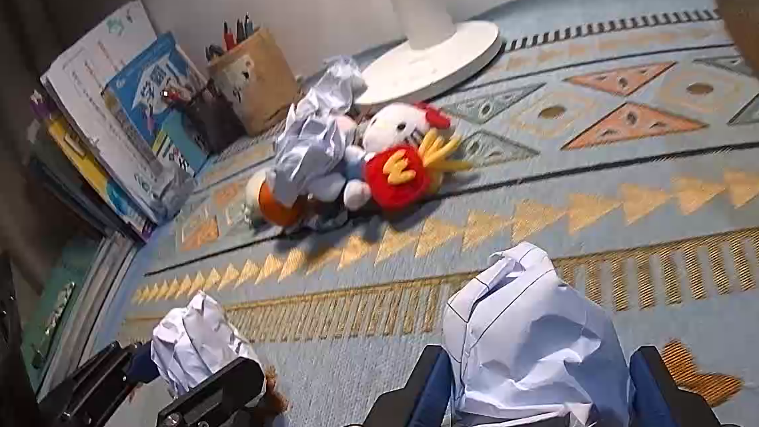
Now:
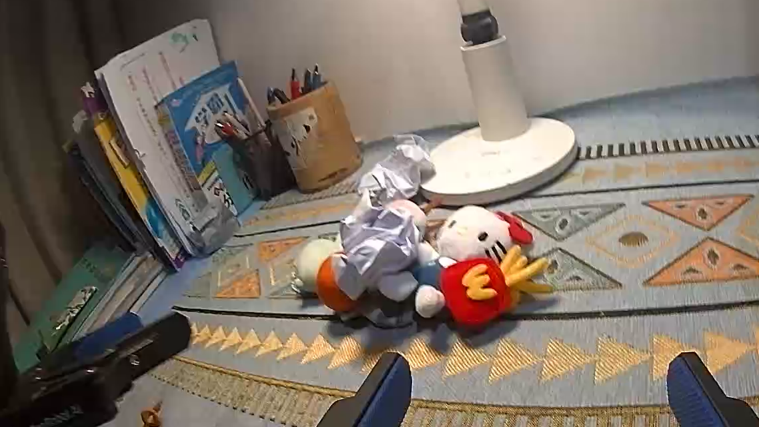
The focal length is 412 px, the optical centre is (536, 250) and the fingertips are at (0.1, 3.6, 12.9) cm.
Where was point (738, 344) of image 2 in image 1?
[658, 193]
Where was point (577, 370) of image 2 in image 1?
[496, 234]
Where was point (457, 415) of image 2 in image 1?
[388, 294]
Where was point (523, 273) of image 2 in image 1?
[440, 152]
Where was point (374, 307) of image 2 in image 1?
[312, 214]
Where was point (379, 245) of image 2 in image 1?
[304, 151]
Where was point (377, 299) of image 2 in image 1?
[313, 206]
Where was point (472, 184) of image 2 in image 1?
[400, 90]
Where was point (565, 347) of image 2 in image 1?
[484, 215]
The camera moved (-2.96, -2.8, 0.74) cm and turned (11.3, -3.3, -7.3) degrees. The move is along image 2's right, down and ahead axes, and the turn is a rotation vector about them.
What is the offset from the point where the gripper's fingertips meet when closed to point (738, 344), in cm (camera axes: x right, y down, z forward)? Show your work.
Match in image 1: (658, 193)
Lens distortion: too large to triangulate
Depth by eye ≈ 18.2 cm
Right of the camera ≈ 10.0 cm
Down from the camera ≈ 4.7 cm
From the fingertips = (right, down, depth) − fingertips = (10.0, 4.7, 18.2) − (0.1, 3.6, 12.9) = (9.9, 1.1, 5.3) cm
Is that point where the fingertips would close? no
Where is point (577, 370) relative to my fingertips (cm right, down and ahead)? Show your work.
Match in image 1: (496, 234)
Lens distortion: small
Corrected for the turn = (496, 234) rotated by (-11.3, 3.3, 7.3) degrees = (517, 312)
Shift in x = 517 − 577 = -60 px
Pixels from centre = 517 − 536 = -19 px
Depth = (focal length × move right − pixels from centre × move ahead) / shift = (412 × (-2.96) − (-19) × 0.74) / (-60) = (-1219.52 − (-14.06)) / (-60) = -1205.46 / (-60) = 20.1 cm
Right of the camera ≈ 2.1 cm
Down from the camera ≈ 6.1 cm
From the fingertips = (right, down, depth) − fingertips = (2.1, 6.1, 20.1) − (0.1, 3.6, 12.9) = (2.0, 2.5, 7.2) cm
Is that point where the fingertips would close? no
